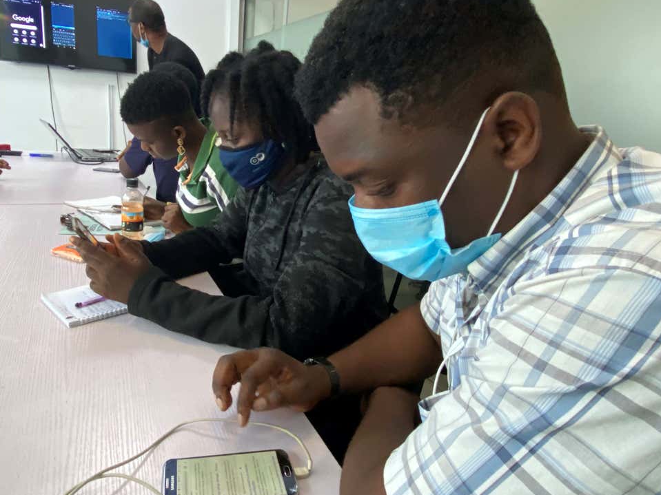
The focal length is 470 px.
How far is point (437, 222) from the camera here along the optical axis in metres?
0.59

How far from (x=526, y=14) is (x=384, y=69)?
17cm

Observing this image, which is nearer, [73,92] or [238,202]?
[238,202]

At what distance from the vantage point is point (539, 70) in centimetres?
55

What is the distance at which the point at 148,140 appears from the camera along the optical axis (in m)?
1.77

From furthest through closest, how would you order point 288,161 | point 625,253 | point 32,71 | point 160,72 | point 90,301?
point 32,71, point 160,72, point 288,161, point 90,301, point 625,253

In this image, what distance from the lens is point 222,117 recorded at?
120 centimetres

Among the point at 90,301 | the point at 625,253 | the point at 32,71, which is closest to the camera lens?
the point at 625,253

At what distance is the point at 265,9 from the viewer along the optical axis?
4127 millimetres

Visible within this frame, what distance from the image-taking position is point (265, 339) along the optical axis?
0.88 meters

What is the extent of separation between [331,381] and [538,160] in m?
0.48

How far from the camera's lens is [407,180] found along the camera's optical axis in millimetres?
564

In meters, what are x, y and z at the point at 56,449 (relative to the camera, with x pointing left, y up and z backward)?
(0.34, -0.25, -0.57)

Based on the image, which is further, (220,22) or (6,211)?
(220,22)

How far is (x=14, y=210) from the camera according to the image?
64.4 inches

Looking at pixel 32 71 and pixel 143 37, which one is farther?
pixel 32 71

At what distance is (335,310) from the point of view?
36.6 inches

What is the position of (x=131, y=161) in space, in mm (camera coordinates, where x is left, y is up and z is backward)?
(1085, 468, -2455)

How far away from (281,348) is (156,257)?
1.60 feet

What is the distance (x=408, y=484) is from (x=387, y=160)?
0.34 m

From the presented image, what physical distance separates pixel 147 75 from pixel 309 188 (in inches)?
41.2

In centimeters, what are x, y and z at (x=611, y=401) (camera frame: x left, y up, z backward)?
(-21, -12, -40)

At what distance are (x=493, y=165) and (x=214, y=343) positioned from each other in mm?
584
